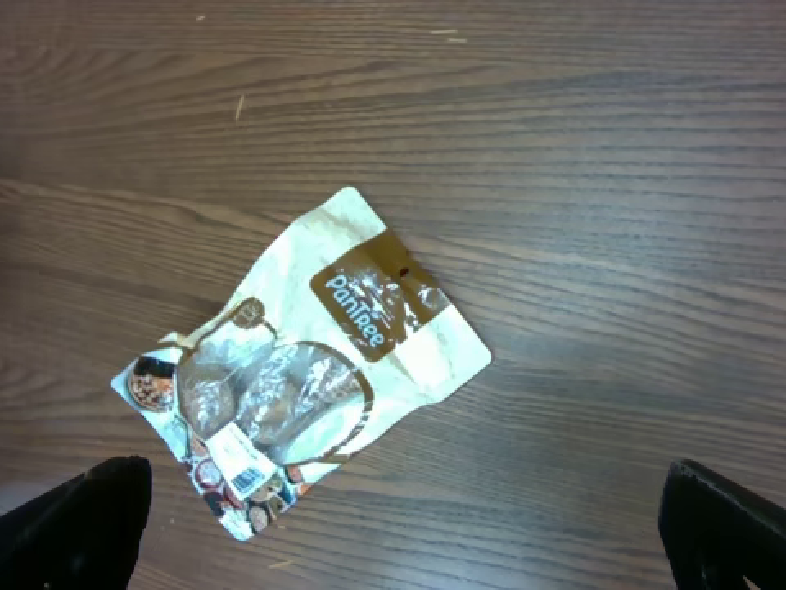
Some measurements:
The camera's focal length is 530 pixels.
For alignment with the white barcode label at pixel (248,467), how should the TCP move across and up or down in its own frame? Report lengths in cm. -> Left 10.8 centimetres, down 19.2 centimetres.
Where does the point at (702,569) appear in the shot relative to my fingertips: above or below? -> Below.
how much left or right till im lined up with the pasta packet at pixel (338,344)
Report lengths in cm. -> Left 4.3 centimetres.
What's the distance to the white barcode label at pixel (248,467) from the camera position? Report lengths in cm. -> 36.8 centimetres.
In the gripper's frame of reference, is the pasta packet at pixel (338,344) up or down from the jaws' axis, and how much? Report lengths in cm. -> Down 10.4 centimetres.
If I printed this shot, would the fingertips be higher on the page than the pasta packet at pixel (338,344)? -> No.
